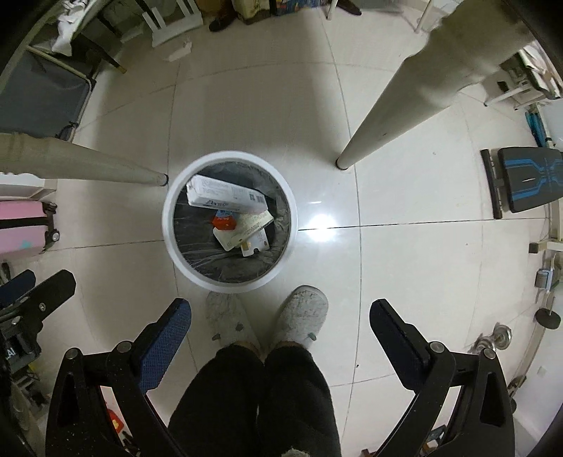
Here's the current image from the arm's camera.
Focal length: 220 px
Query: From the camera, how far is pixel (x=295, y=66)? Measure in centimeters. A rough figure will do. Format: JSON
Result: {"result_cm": 57}
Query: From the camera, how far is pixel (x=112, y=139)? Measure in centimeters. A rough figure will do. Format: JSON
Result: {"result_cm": 62}
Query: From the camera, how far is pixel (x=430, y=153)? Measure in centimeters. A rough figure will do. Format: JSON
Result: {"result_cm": 58}
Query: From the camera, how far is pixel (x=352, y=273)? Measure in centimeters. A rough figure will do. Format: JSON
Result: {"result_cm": 62}
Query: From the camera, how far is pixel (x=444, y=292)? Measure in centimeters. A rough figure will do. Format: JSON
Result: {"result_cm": 62}
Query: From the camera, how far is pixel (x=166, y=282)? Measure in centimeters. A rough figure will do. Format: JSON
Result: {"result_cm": 65}
